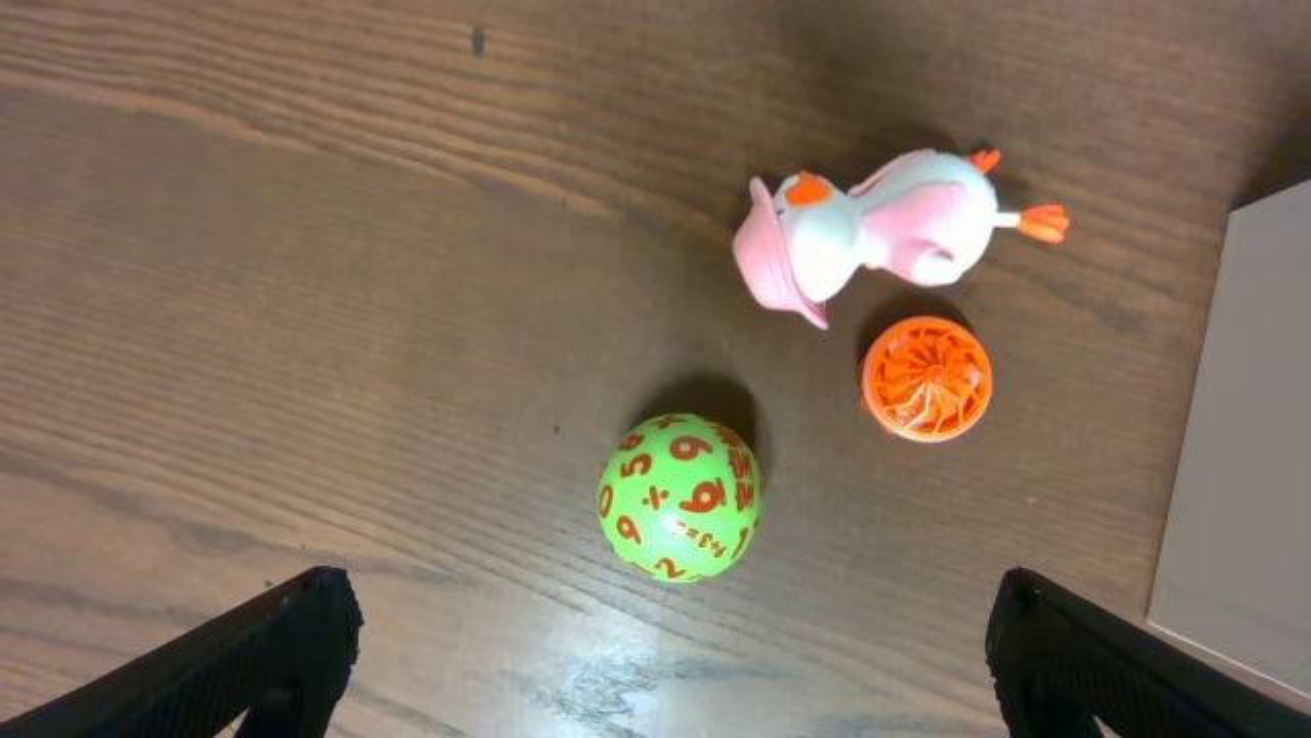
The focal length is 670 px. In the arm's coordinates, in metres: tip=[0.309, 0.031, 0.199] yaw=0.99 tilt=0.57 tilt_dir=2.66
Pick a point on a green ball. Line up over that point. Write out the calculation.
Green ball: at (681, 495)
Spot straight below the gripper: (681, 509)
Gap right in the image ≈ -0.001 m
Gap up in the image ≈ 0.004 m
Image right, in the arm's axes = (cos(yaw), sin(yaw)) = (cos(0.99), sin(0.99)) = (0.549, 0.836)
Image up, in the arm's axes = (-sin(yaw), cos(yaw)) = (-0.836, 0.549)
Move = gap right × image right + gap up × image up = -0.001 × (0.549, 0.836) + 0.004 × (-0.836, 0.549) = (-0.004, 0.001) m
New position = tip + move = (0.309, 0.031) + (-0.004, 0.001) = (0.305, 0.032) m
Length of the move = √((-0.004)² + 0.001²) = 0.004 m
Lined up before the move (within 0.02 m)? 0.004 < 0.02, so yes
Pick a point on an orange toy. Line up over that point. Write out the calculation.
Orange toy: at (926, 372)
Spot straight below the gripper: (681, 509)
Gap right in the image ≈ 0.100 m
Gap up in the image ≈ 0.054 m
Image right, in the arm's axes = (cos(yaw), sin(yaw)) = (cos(0.99), sin(0.99)) = (0.549, 0.836)
Image up, in the arm's axes = (-sin(yaw), cos(yaw)) = (-0.836, 0.549)
Move = gap right × image right + gap up × image up = 0.100 × (0.549, 0.836) + 0.054 × (-0.836, 0.549) = (0.010, 0.113) m
New position = tip + move = (0.309, 0.031) + (0.010, 0.113) = (0.319, 0.144) m
Length of the move = √(0.010² + 0.113²) = 0.113 m
Lined up before the move (within 0.02 m)? 0.113 ≥ 0.02, so no
